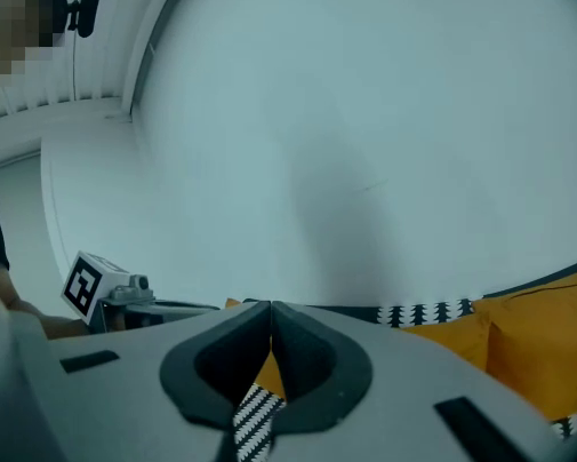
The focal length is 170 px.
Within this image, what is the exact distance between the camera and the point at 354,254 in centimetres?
51.3

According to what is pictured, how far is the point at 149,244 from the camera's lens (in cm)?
125.5

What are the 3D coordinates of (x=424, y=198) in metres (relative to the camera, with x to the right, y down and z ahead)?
(0.327, -0.071, 0.356)

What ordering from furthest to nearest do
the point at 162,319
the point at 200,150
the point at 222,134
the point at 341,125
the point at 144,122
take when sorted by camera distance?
the point at 144,122 → the point at 200,150 → the point at 222,134 → the point at 341,125 → the point at 162,319

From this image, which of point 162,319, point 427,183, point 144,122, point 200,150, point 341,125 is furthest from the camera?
point 144,122

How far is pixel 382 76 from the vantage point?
29.5cm

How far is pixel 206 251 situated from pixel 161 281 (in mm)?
712

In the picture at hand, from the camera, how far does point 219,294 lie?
114.3cm

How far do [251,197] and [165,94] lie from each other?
3.549ft

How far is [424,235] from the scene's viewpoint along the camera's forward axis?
0.382 meters

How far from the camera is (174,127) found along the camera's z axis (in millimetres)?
843

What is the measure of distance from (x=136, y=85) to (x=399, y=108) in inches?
86.44

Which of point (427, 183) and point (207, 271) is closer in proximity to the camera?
point (427, 183)

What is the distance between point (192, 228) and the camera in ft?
3.467

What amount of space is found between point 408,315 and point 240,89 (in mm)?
949

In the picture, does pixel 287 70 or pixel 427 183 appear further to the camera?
pixel 287 70

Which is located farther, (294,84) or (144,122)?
(144,122)

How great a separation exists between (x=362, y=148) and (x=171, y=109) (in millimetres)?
1175

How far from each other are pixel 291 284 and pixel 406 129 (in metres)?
0.649

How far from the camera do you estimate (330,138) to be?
1.410 feet

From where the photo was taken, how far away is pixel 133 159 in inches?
47.80

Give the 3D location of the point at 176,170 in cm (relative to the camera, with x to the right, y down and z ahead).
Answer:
(-74.7, -39.4, 96.8)

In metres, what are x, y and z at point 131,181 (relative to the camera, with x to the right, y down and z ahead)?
(-1.458, -0.440, 1.194)
